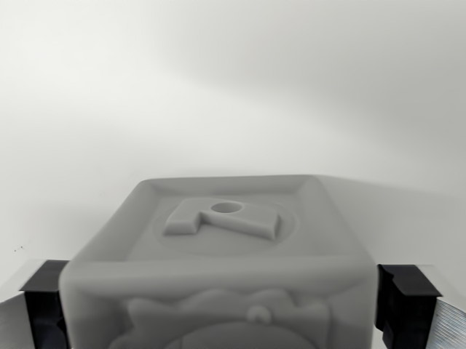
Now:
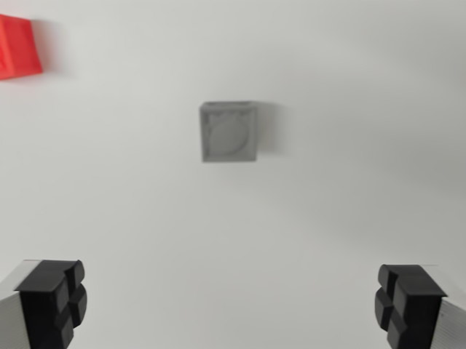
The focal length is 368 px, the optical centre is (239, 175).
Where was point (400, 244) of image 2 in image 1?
out of view
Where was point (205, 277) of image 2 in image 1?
out of view
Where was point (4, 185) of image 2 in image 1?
out of view
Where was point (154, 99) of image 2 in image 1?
out of view
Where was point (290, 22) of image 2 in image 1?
out of view
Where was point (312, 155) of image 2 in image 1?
out of view
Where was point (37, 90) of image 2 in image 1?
out of view
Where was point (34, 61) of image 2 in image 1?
out of view
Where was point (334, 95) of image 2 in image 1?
out of view
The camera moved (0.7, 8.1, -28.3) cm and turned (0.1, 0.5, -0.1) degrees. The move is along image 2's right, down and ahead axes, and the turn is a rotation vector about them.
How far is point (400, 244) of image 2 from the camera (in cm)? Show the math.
Match in image 1: out of view, so can't triangulate
Estimated depth: about 44.4 cm
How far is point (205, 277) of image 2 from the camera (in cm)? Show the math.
Match in image 1: out of view, so can't triangulate
Estimated depth: about 45.4 cm
